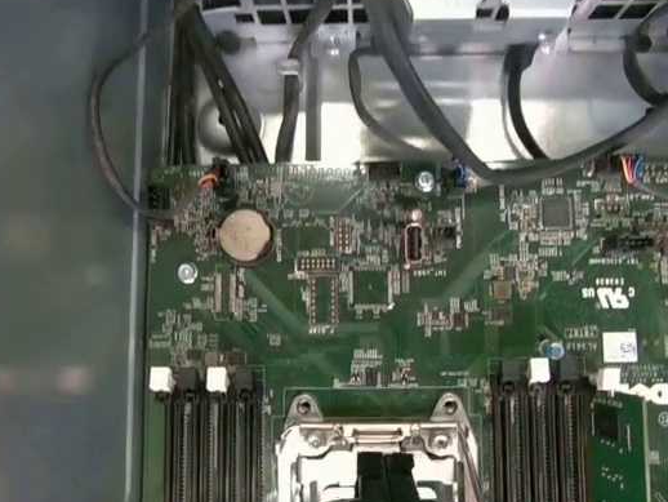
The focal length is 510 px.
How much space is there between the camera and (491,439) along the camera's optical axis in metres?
0.19

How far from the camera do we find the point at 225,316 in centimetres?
20.2

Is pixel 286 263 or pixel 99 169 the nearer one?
pixel 99 169

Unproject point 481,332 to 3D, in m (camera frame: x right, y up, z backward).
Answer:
(0.057, -0.031, -0.194)

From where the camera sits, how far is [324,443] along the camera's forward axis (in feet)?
0.61

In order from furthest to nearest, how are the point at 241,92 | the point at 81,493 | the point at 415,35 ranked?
the point at 241,92 > the point at 81,493 > the point at 415,35

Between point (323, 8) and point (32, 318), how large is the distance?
0.499ft

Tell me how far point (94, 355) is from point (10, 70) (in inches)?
3.47

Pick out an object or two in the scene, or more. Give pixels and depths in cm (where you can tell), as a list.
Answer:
- plain grey case panel [38,285]: 14.2 cm
- green motherboard [373,285]: 20.0 cm
- hanging cables [373,52]

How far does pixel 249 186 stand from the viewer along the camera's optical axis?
8.23 inches

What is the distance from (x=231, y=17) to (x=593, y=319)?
0.625 ft

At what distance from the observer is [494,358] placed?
0.631 feet

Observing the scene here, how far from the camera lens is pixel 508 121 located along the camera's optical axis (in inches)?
8.62

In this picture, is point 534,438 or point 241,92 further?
point 241,92

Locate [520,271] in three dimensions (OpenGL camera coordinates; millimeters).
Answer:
(73, -8, -197)

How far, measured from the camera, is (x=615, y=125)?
216 mm

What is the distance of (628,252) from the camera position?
0.639ft

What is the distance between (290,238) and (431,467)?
4.01 inches
